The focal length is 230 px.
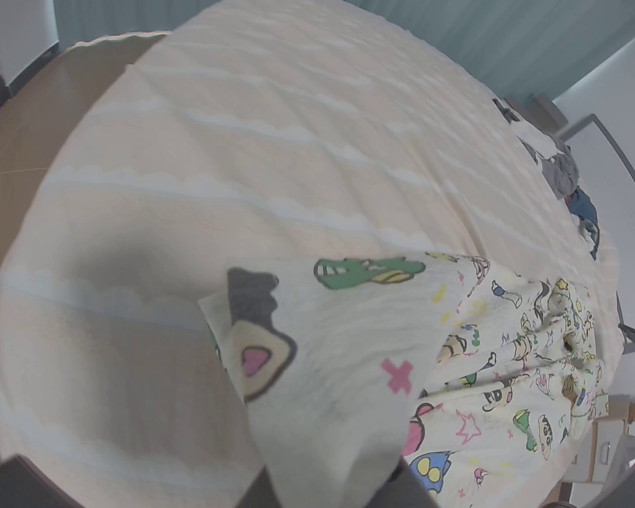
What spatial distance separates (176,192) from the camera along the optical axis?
132 mm

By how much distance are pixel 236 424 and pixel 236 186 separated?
0.14m

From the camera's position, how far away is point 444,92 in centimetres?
40.1

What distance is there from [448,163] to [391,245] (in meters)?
0.18

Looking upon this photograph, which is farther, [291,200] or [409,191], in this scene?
[409,191]

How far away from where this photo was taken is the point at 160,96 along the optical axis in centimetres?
16.1

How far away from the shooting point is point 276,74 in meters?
0.22

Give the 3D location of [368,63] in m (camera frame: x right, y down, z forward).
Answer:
(0.077, -0.317, 0.314)

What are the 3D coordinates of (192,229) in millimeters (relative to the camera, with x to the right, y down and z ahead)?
(-73, -15, 126)

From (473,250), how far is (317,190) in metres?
0.17

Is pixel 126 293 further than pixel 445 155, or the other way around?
pixel 445 155

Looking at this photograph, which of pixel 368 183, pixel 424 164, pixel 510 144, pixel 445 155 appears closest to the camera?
pixel 368 183

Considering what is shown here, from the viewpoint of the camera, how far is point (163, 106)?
0.16 meters

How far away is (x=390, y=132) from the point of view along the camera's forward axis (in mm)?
232

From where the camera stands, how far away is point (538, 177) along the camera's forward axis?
0.46 meters

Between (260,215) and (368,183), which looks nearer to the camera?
(260,215)

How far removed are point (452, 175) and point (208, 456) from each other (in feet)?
1.09

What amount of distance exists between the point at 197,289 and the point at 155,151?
10.7 centimetres

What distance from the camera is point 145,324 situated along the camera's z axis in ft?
0.32

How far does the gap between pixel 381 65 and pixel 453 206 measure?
0.31m

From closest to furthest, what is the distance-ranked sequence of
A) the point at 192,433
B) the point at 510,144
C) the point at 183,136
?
the point at 192,433 → the point at 183,136 → the point at 510,144

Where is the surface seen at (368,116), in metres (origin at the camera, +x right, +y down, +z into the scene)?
(0.054, -0.154, 0.232)

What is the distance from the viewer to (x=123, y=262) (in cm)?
10.5
